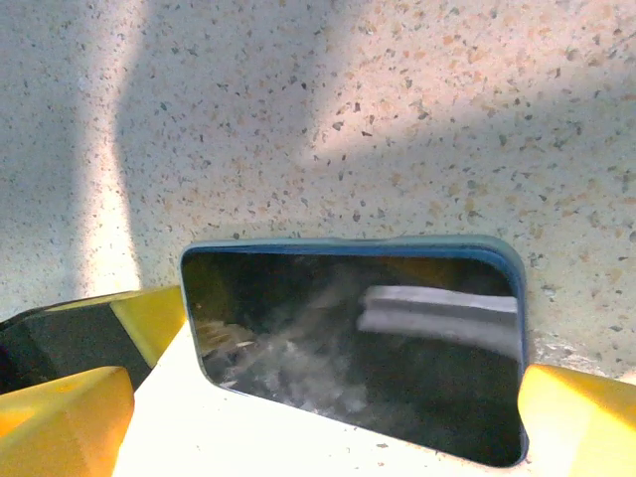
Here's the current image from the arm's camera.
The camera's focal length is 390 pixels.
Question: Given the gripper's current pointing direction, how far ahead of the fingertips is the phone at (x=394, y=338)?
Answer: ~4.6 cm

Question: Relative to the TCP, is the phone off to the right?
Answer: yes

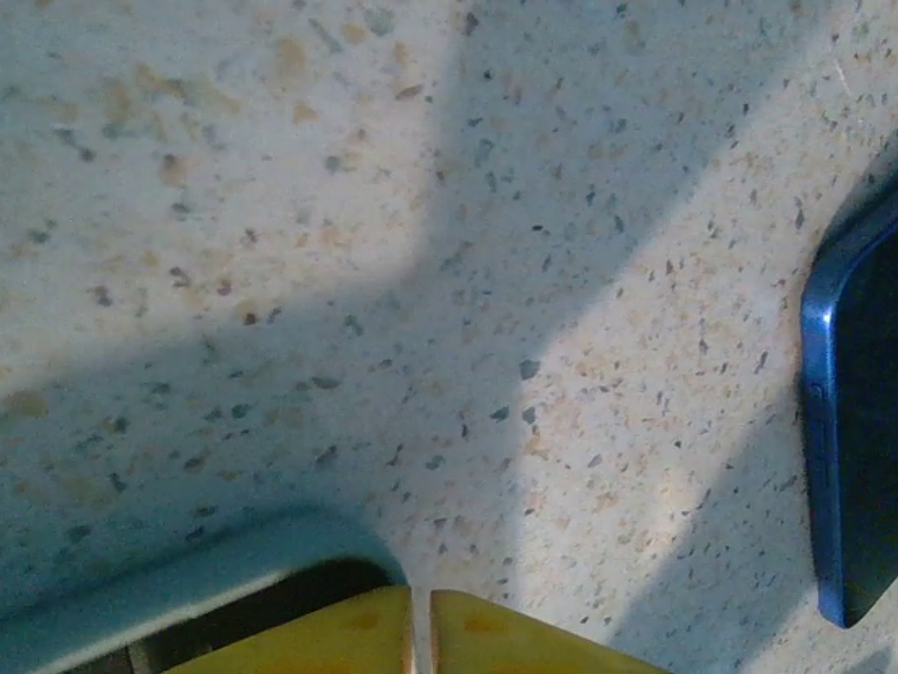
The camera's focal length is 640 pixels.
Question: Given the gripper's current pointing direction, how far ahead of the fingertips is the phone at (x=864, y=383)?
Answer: ~7.6 cm

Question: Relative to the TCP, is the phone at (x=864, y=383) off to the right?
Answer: yes

